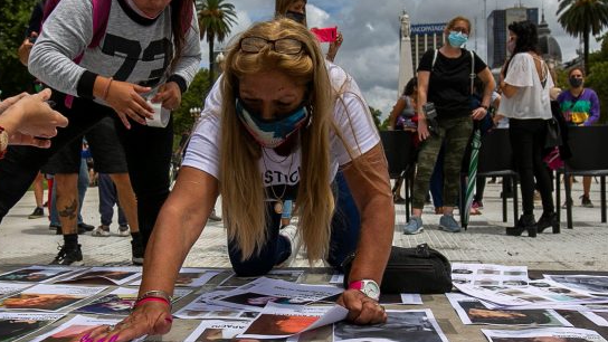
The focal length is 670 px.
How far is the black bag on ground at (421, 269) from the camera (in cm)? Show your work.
Opposite edges: (384, 270), (451, 270)
Actual size ≈ 27.8 cm
Size in pixels = 451 - 384 = 67 px
Depth = focal length × actual size / size in pixels = 670 × 27.8 / 67 = 278.0 cm
